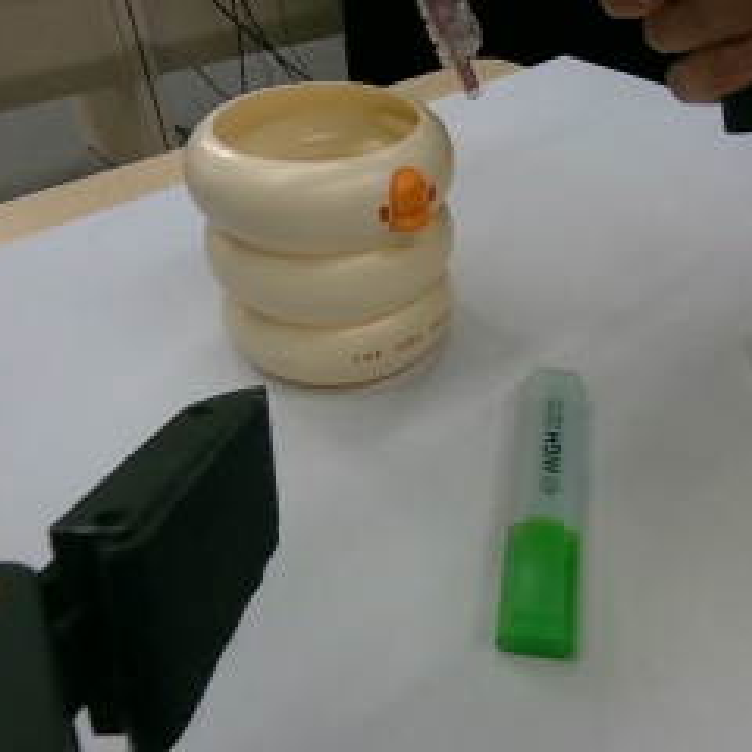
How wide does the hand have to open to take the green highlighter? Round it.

It measures about 2 cm.

